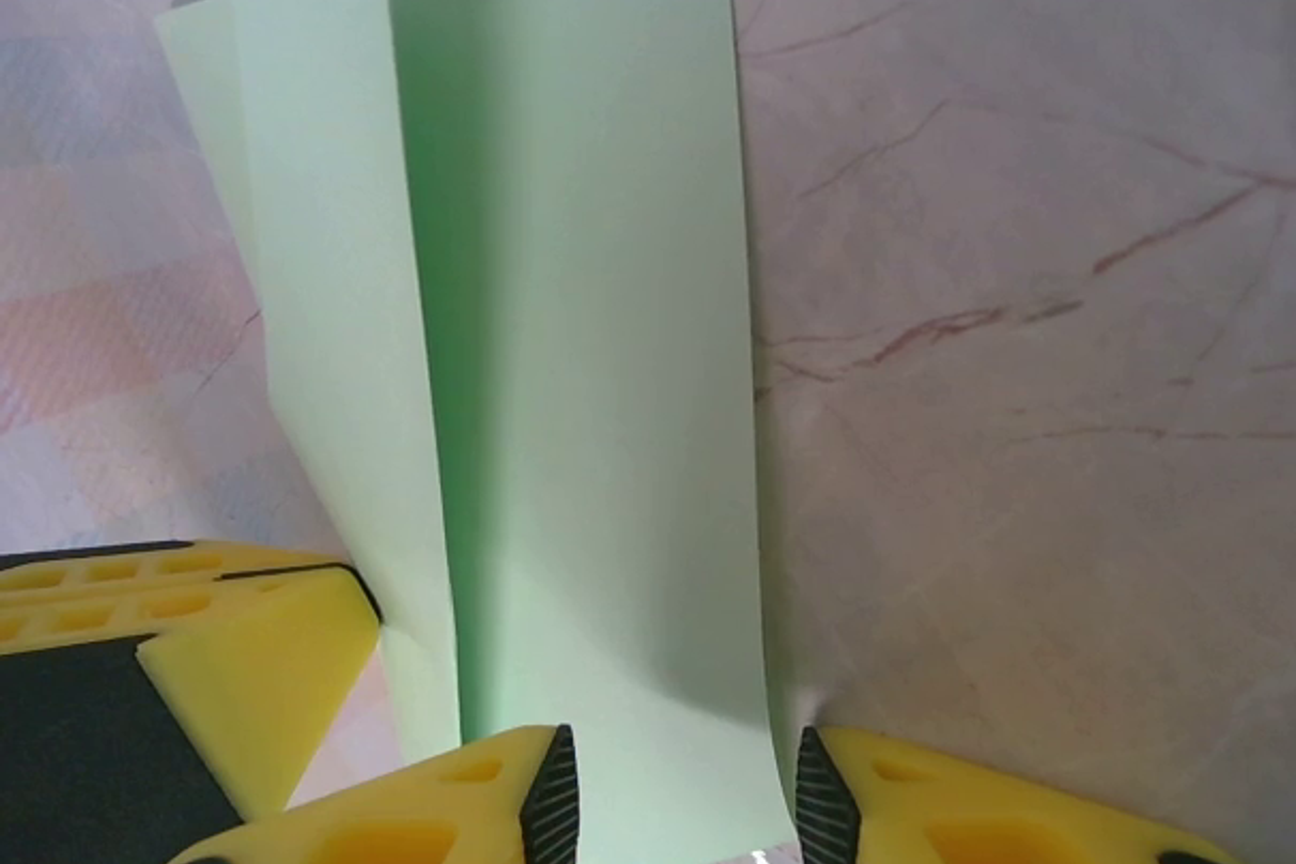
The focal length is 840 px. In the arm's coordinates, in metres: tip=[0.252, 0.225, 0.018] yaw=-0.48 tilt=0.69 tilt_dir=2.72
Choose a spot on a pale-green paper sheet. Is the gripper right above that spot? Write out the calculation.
Pale-green paper sheet: pixel (501, 142)
Going straight down, the gripper lands at: (736, 718)
Offset right in the image ~ -0.029 m
Offset up in the image ~ 0.063 m
Image right, in the arm's axes = (cos(yaw), sin(yaw)) = (cos(-0.48), sin(-0.48)) = (0.887, -0.462)
Image up, in the arm's axes = (-sin(yaw), cos(yaw)) = (0.462, 0.887)
Move = offset right * image right + offset up * image up = -0.029 * (0.887, -0.462) + 0.063 * (0.462, 0.887) = (0.003, 0.069) m
Goal = tip + move = (0.252, 0.225) + (0.003, 0.069) = (0.255, 0.294) m
Length of the move = sqrt(0.003**2 + 0.069**2) = 0.069 m
Lined up (within 0.02 m)? 0.069 >= 0.02, so no
